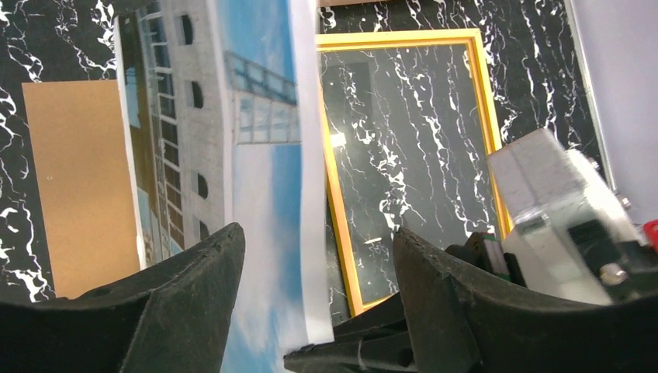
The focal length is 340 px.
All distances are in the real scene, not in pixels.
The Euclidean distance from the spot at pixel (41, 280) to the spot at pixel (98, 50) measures 11.4 inches.
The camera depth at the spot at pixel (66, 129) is 16.0 inches.
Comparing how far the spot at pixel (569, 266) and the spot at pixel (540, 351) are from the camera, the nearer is the spot at pixel (540, 351).
